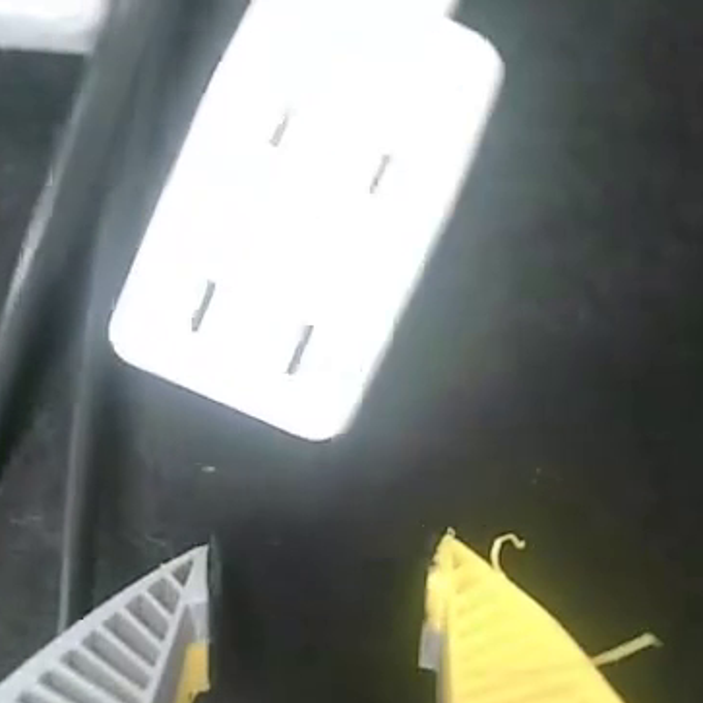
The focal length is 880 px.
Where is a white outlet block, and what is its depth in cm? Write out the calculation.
Position in the image: (303, 215)
Edges: (184, 144), (430, 251)
Size in the image = sqrt((430 - 184)^2 + (251 - 144)^2) = 268 px
Actual size: about 3.0 cm
Distance from the camera = focal length * actual size / size in the image = 880 * 3.0 / 268 = 9.9 cm
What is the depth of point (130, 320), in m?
0.099
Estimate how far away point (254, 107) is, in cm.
9.6
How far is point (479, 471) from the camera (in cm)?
12.8
